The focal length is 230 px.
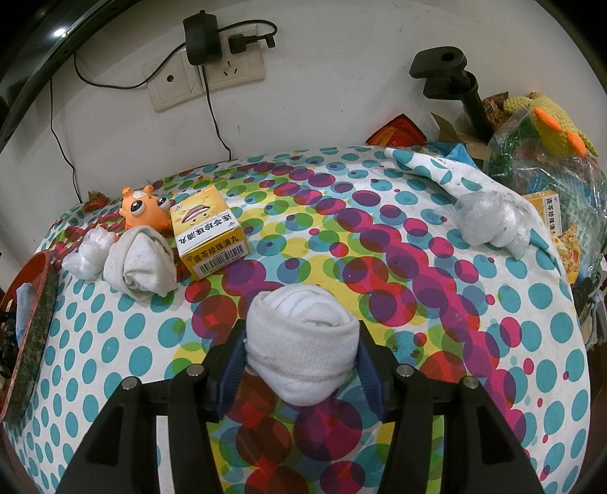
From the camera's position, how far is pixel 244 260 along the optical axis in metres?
0.18

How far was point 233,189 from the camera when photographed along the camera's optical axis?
26.1 centimetres

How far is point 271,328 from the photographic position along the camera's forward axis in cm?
9.3

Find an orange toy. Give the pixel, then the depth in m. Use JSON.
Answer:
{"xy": [142, 207], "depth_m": 0.190}

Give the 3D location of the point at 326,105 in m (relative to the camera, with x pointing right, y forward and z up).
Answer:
(0.037, 0.265, 0.215)

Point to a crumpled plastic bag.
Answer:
[89, 253]

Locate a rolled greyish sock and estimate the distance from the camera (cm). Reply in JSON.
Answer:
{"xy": [140, 262], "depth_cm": 13.3}

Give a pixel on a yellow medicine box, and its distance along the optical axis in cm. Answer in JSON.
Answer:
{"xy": [209, 232], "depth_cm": 16.2}

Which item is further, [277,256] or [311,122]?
[311,122]

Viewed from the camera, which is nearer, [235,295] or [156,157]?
[235,295]

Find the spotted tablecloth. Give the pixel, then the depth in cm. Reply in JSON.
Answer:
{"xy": [379, 247], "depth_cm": 17.0}

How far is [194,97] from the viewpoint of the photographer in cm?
24.0

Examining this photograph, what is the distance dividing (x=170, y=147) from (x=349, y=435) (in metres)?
0.41

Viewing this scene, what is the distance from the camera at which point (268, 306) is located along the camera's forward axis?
3.86 inches

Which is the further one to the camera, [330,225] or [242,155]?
[242,155]

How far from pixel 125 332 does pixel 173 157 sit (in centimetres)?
28.5

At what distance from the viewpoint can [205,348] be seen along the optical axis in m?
0.13

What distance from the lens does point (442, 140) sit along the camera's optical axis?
279 mm

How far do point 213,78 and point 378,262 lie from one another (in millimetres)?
300

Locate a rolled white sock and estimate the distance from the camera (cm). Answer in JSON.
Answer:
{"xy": [302, 350], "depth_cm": 9.0}

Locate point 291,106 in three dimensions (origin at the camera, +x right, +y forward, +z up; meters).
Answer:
(-0.011, 0.266, 0.212)

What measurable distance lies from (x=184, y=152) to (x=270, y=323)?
1.102 feet

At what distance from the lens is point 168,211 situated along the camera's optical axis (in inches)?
8.68
